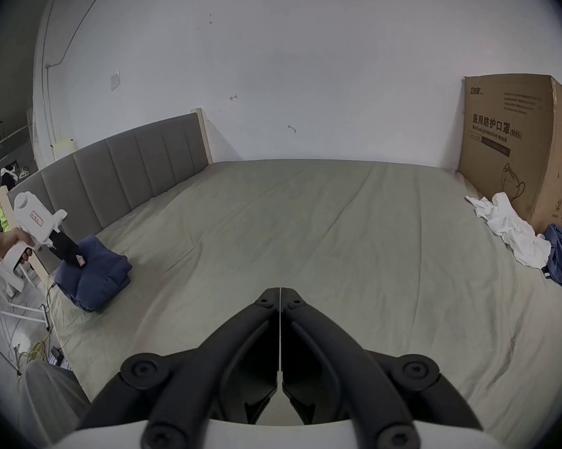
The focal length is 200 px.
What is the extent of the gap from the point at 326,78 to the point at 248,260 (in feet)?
2.945

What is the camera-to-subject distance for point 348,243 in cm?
41.0

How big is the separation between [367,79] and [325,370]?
1035 millimetres

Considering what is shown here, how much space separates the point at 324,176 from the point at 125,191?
34.25 inches

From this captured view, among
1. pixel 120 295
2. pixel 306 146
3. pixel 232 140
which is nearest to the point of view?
pixel 120 295

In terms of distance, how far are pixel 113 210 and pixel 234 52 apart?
3.354 feet

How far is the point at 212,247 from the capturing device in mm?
451

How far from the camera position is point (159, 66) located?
923mm

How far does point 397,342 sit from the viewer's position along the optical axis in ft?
0.712

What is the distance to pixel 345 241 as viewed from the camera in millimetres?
417

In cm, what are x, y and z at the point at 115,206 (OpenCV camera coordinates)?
(-71.5, -6.4, 64.7)

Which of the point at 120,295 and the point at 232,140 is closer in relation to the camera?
the point at 120,295

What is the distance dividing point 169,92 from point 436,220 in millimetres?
1652

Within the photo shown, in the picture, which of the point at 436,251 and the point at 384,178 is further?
the point at 384,178

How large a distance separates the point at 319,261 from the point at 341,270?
0.156ft

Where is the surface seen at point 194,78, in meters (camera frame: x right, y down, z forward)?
(-0.559, -0.928, 0.930)

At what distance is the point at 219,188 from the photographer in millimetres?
774

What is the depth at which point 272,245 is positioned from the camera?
43.6 cm

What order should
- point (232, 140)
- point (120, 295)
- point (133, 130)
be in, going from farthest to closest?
point (232, 140) → point (133, 130) → point (120, 295)

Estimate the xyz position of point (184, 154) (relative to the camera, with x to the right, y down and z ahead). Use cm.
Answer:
(-55.3, -39.2, 98.2)

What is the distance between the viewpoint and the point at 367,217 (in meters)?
0.481

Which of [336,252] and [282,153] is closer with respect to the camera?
[336,252]

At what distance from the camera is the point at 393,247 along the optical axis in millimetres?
376
